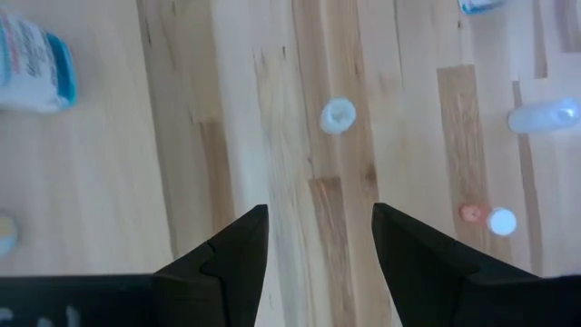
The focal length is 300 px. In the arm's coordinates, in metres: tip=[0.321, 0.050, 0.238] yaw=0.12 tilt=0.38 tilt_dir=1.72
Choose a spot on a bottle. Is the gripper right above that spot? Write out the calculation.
Bottle: at (547, 116)
Spot straight below the gripper: (304, 189)
Gap right in the image ~ 0.253 m
Gap up in the image ~ 0.077 m
Image right, in the arm's axes = (cos(yaw), sin(yaw)) = (cos(0.12), sin(0.12)) = (0.993, 0.120)
Image up, in the arm's axes = (-sin(yaw), cos(yaw)) = (-0.120, 0.993)
Move = gap right * image right + gap up * image up = 0.253 * (0.993, 0.120) + 0.077 * (-0.120, 0.993) = (0.242, 0.107) m
Goal = tip + move = (0.321, 0.050) + (0.242, 0.107) = (0.563, 0.157) m
Distance to move = sqrt(0.242**2 + 0.107**2) = 0.265 m
Lined up (within 0.02 m)? 0.265 >= 0.02, so no
